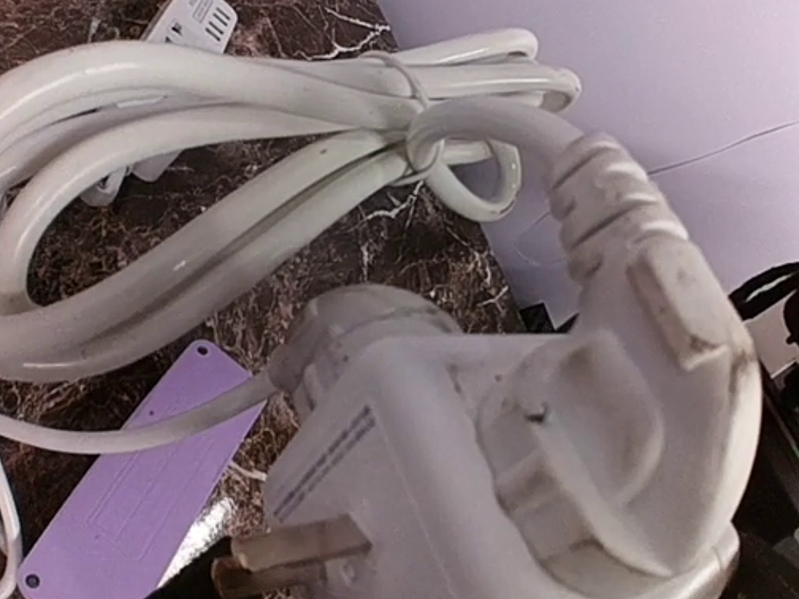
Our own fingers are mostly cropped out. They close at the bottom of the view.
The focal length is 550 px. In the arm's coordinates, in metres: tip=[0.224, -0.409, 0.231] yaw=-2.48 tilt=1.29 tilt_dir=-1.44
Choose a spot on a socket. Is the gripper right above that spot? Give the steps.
Socket: at (406, 537)
Going straight down, the gripper lands at: (120, 543)
Error right in the image ~ -0.039 m (measured parallel to the ground, though from here the point appears right of the landing spot)
Error up in the image ~ 0.004 m
Image right, in the arm's axes = (cos(yaw), sin(yaw)) = (cos(-2.48), sin(-2.48)) = (-0.789, -0.614)
Image up, in the arm's axes = (-sin(yaw), cos(yaw)) = (0.614, -0.789)
Move = error right * image right + error up * image up = -0.039 * (-0.789, -0.614) + 0.004 * (0.614, -0.789) = (0.033, 0.021) m
Target = tip + move = (0.224, -0.409) + (0.033, 0.021) = (0.257, -0.388) m
Distance to move = sqrt(0.033**2 + 0.021**2) = 0.039 m
Lined up (within 0.02 m)? 0.039 >= 0.02, so no
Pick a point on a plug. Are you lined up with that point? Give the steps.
Plug: at (620, 427)
Going straight down, the gripper lands at: (120, 543)
Error right in the image ~ -0.037 m (measured parallel to the ground, though from here the point appears right of the landing spot)
Error up in the image ~ 0.014 m
Image right, in the arm's axes = (cos(yaw), sin(yaw)) = (cos(-2.48), sin(-2.48)) = (-0.789, -0.614)
Image up, in the arm's axes = (-sin(yaw), cos(yaw)) = (0.614, -0.789)
Move = error right * image right + error up * image up = -0.037 * (-0.789, -0.614) + 0.014 * (0.614, -0.789) = (0.038, 0.012) m
Target = tip + move = (0.224, -0.409) + (0.038, 0.012) = (0.262, -0.397) m
Distance to move = sqrt(0.038**2 + 0.012**2) = 0.040 m
Lined up (within 0.02 m)? 0.040 >= 0.02, so no
